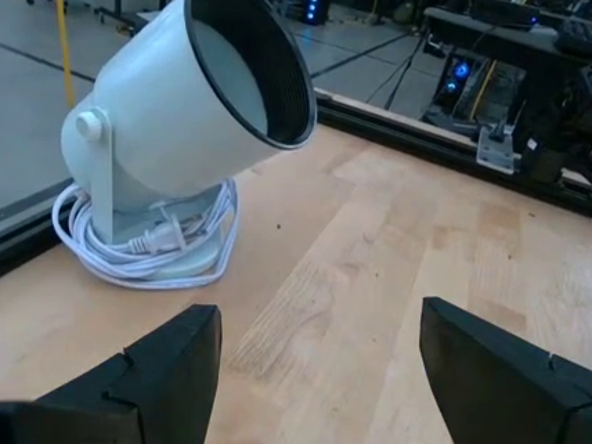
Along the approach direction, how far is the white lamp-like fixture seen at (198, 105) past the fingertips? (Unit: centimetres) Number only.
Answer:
13.9
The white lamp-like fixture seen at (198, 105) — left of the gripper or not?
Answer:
yes
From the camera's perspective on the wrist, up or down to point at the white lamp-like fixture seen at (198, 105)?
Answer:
up
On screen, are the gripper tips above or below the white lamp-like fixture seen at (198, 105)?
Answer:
below
